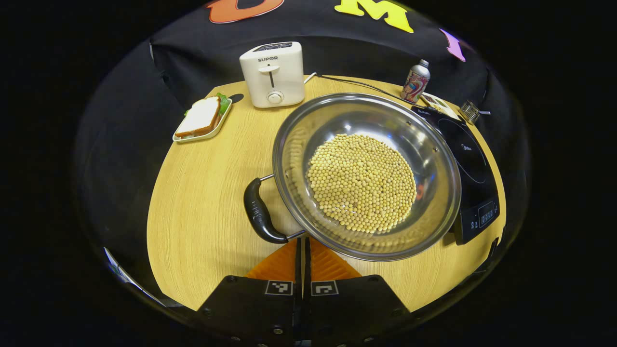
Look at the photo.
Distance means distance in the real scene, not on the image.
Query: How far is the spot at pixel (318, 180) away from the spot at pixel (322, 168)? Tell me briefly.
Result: Around 2.5 cm.
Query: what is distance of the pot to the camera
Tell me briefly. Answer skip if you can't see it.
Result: Looks like 22.4 cm.
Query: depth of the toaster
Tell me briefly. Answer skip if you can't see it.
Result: 21.8 cm or so.
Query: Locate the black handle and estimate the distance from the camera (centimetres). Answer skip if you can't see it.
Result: (260, 217), 15.4 cm
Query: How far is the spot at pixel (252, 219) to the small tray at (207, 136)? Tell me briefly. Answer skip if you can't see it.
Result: Roughly 23.1 cm.
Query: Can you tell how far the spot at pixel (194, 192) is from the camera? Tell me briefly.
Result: Roughly 21.2 cm from the viewpoint.
